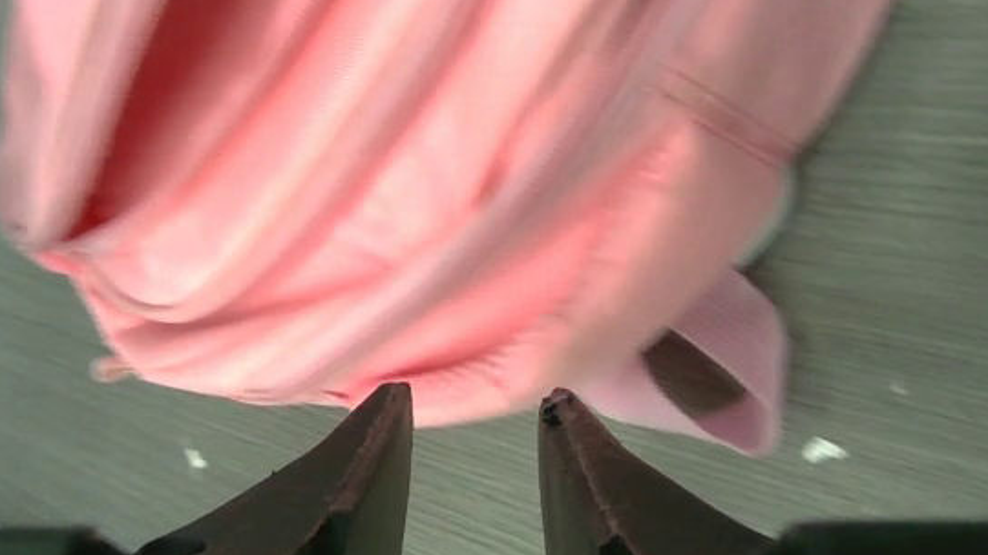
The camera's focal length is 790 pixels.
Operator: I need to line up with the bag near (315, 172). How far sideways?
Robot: 37 millimeters to the left
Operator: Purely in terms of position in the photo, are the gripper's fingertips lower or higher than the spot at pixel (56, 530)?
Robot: higher
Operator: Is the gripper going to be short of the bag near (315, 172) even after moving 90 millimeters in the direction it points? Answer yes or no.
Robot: no
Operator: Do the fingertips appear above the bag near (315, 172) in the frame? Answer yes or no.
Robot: no
